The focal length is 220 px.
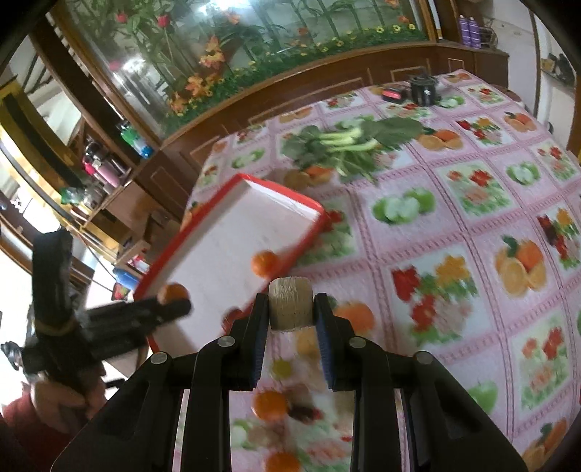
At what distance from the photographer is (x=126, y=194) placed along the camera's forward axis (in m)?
1.121

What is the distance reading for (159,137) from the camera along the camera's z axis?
1.081 m

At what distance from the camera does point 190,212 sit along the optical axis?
1.393ft

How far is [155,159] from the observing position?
3.640 ft

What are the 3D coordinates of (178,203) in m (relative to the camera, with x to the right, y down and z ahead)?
(-0.747, -0.263, 1.363)

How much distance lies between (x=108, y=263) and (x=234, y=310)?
2190 mm

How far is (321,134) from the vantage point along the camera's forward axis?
0.365 metres

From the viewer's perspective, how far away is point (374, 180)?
292 mm

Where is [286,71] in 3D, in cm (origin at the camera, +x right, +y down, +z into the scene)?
(-1.0, -87.5, 90.3)

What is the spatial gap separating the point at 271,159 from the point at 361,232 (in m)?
0.255

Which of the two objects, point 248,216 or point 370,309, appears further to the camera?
point 248,216

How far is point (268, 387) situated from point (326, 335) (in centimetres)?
17.1

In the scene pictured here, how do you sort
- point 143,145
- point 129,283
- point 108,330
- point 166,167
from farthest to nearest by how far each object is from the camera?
1. point 129,283
2. point 166,167
3. point 143,145
4. point 108,330

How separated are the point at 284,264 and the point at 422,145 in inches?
11.45

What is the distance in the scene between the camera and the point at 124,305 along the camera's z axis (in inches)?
7.02

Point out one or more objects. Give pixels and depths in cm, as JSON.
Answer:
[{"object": "pale cut chunk", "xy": [290, 308], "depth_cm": 11.1}, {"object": "tablecloth", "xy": [453, 232], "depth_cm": 20.6}]

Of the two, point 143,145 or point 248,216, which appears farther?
point 143,145

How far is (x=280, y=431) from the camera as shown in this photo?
0.553 ft
